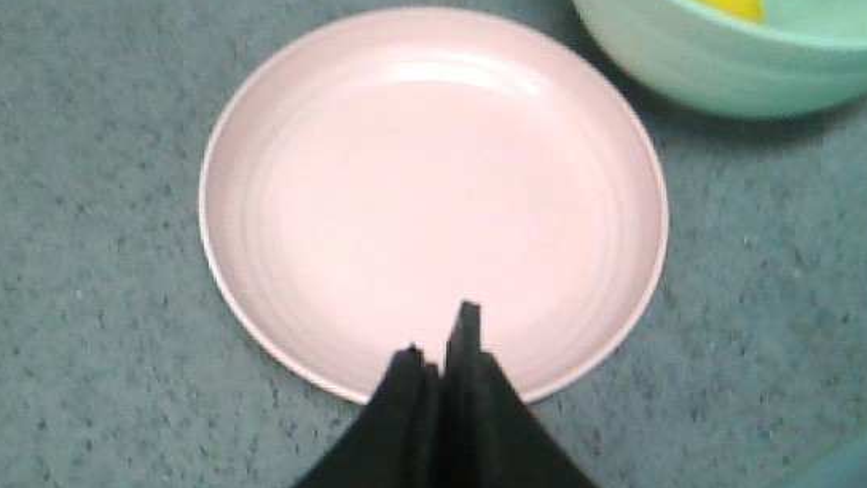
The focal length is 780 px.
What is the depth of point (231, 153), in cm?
34.1
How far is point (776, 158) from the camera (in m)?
0.39
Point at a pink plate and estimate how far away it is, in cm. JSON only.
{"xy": [421, 160], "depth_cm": 36.7}
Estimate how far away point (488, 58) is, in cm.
38.7
